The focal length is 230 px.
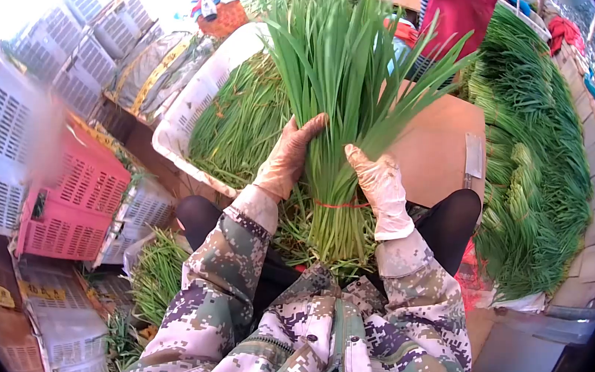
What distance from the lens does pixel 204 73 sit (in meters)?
0.76

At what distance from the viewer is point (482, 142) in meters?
0.56

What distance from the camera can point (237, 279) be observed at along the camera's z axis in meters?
0.34

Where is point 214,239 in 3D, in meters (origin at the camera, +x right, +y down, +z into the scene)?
(-0.126, 0.084, 0.329)

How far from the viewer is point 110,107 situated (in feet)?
3.32

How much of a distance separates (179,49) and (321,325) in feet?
3.55

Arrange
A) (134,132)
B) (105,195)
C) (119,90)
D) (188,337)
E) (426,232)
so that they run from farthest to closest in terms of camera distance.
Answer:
1. (134,132)
2. (119,90)
3. (105,195)
4. (426,232)
5. (188,337)

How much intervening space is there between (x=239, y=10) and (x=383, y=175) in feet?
5.16

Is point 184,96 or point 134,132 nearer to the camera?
point 184,96

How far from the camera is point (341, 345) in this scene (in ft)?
0.75

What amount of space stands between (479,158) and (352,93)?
55.4cm

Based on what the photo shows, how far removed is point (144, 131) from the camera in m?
1.07

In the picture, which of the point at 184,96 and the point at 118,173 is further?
the point at 184,96

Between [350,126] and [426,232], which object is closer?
[350,126]

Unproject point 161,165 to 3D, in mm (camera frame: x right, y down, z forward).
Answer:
(-734, -96, 1068)

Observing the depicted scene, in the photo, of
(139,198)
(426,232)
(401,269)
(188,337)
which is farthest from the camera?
(139,198)

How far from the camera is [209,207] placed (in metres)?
0.46

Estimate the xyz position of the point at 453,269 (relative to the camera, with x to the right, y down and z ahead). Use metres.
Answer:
(0.320, 0.179, 0.364)

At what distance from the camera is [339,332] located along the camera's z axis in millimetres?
256

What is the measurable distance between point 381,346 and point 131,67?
138.5cm

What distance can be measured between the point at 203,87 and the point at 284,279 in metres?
0.76

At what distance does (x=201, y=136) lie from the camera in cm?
83.9

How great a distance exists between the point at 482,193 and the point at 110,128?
194.2 centimetres
